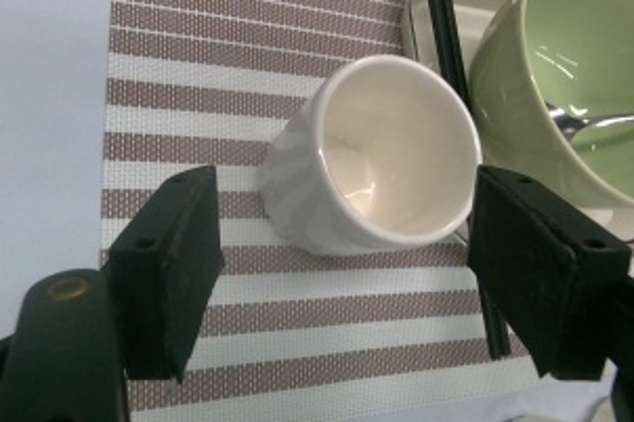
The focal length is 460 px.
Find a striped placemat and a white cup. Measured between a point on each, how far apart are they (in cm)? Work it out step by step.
Striped placemat: pixel (255, 1), depth ≈ 21.7 cm
White cup: pixel (366, 175), depth ≈ 21.4 cm
Difference across the image ≈ 9.8 cm
Depth difference = 21.7 - 21.4 = 0.3 cm
Distance = √(difference across the image² + depth difference²) = √(9.8² + 0.3²) = 9.8 cm
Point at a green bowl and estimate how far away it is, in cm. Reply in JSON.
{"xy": [588, 49], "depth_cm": 24.3}
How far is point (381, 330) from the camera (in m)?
0.201
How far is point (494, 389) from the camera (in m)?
0.214
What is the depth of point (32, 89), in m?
0.173
